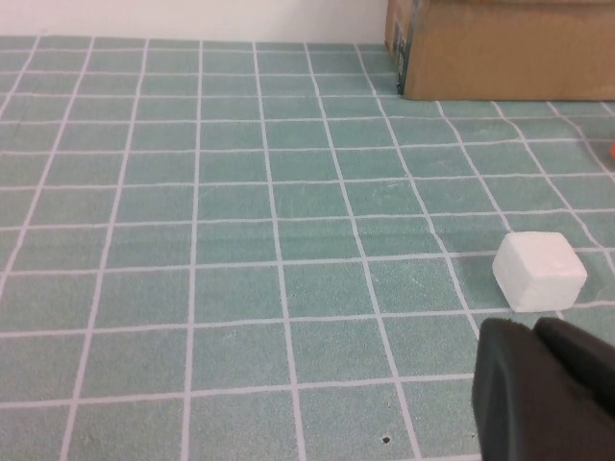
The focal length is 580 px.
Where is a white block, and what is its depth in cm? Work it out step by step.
Pixel: (539, 271)
Edges: (539, 231), (539, 311)
Apparent size = 311 - 231 = 80 px
Real size ≈ 4.3 cm
Distance from the camera = focal length × real size / apparent size = 580 × 4.3 / 80 = 31.2 cm
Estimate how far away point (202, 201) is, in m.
0.365
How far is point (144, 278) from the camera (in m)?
0.315
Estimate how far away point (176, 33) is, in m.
0.533
